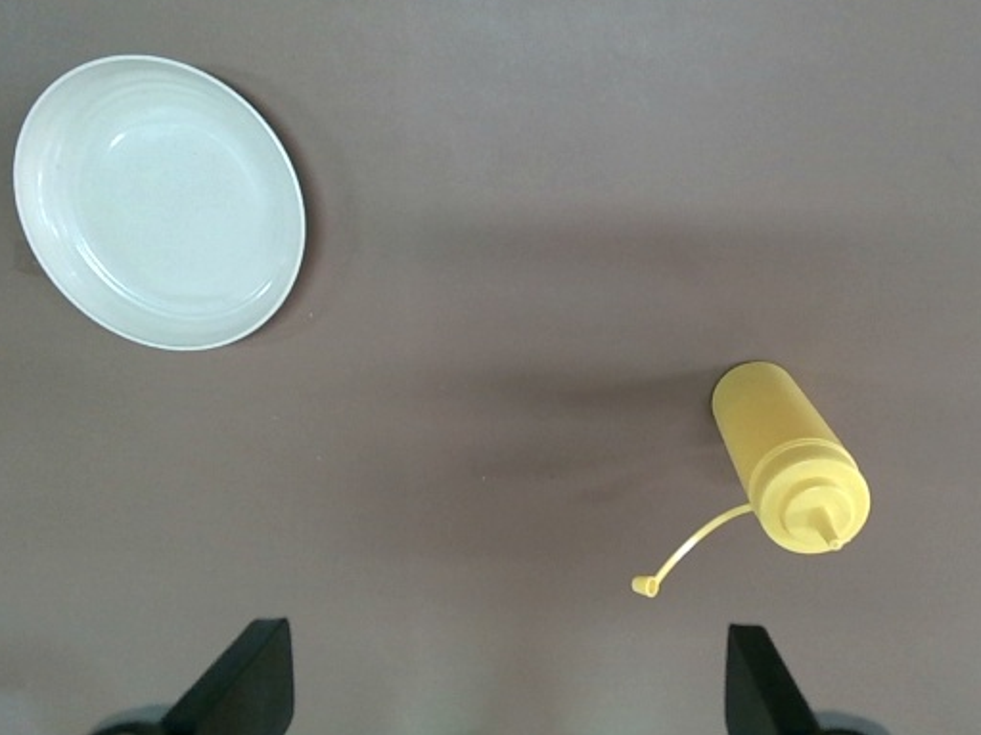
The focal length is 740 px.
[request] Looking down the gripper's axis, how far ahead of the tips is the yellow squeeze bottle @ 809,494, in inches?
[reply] 8.8
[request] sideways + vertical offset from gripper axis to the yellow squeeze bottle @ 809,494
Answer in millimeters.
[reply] right: 143; down: 31
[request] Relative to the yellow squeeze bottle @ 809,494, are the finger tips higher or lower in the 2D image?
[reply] lower
